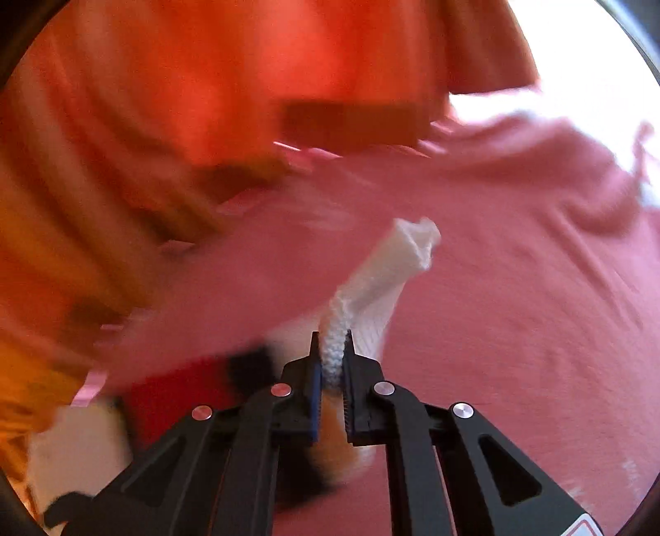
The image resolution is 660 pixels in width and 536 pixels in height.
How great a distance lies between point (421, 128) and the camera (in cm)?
32.7

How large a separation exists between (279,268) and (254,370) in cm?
9.9

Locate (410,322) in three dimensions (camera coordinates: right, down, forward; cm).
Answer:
(6.0, 3.3, 17.8)

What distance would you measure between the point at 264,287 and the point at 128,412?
0.655 feet

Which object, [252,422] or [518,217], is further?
[518,217]

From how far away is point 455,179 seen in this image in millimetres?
258

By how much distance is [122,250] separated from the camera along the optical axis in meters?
0.230

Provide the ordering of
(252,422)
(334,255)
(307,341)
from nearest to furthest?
(252,422), (307,341), (334,255)

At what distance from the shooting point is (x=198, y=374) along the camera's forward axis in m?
0.184

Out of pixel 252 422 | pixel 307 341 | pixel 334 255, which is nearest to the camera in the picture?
pixel 252 422

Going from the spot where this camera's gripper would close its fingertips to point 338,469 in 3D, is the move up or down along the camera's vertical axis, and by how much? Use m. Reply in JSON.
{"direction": "down", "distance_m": 0.081}

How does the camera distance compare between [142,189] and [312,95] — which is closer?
[142,189]

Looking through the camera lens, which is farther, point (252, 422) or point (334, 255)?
point (334, 255)

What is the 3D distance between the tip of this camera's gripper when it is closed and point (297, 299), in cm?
8.7

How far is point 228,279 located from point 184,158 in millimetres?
160

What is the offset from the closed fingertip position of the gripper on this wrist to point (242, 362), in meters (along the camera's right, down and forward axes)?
(-0.068, 0.029, 0.054)

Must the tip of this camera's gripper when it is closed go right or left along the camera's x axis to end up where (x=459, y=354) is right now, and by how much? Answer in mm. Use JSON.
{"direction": "right", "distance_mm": 88}

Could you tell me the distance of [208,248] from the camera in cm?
28.5

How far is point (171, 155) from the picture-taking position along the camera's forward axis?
0.228 m

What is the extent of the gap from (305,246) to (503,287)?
0.184m

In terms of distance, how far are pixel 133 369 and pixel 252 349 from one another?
161 mm

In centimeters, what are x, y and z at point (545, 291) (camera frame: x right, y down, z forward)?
(17.7, 1.1, 15.2)

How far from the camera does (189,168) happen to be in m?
0.255

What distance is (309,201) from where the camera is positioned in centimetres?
29.0

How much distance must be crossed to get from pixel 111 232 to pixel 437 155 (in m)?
0.420

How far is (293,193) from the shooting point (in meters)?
0.307

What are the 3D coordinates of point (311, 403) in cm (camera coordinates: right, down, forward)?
(-0.5, 3.9, 7.2)
